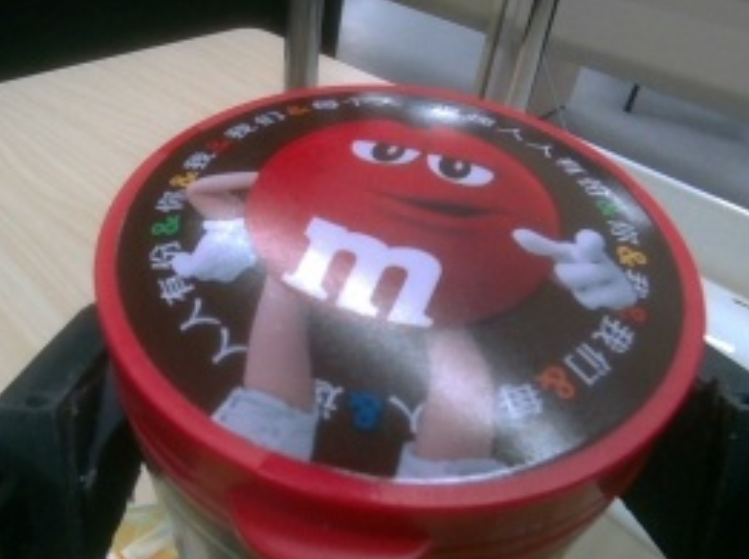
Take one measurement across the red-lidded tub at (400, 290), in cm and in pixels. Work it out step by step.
Real size ≈ 5.8 cm
Edge pixels: (113, 356), (698, 356)
Size in pixels = 698 - 113 = 585 px
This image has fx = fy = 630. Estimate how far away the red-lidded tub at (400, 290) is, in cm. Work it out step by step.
Depth = focal length * real size / size in pixels = 630 * 5.8 / 585 = 6.2 cm
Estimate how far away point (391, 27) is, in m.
2.85
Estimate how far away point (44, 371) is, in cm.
7.3
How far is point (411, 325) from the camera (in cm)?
6.2
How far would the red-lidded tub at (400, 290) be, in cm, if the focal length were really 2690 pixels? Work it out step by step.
Depth = focal length * real size / size in pixels = 2690 * 5.8 / 585 = 26.7 cm
